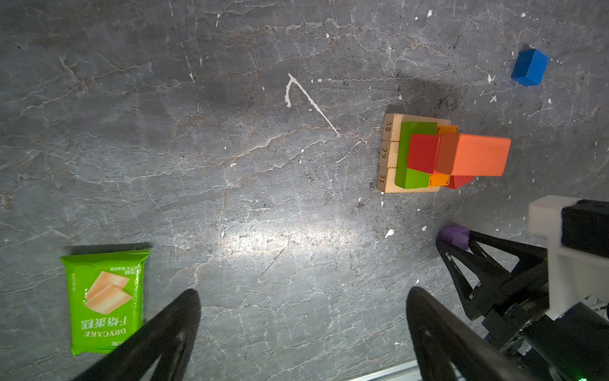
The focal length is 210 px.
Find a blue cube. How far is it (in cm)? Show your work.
Pixel: (531, 62)
Edges: (516, 62), (544, 72)
Span in the image = √((544 - 516)² + (72 - 62)²) = 30 px
Actual span ≈ 3.4 cm
Depth = focal length × actual span / span in the image = 210 × 3.4 / 30 = 23.8 cm
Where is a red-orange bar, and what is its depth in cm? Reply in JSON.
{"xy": [470, 155], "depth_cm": 16.2}
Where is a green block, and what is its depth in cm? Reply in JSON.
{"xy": [411, 179], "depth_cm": 20.8}
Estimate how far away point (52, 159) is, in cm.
14.7
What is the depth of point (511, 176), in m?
0.30
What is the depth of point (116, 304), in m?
0.16
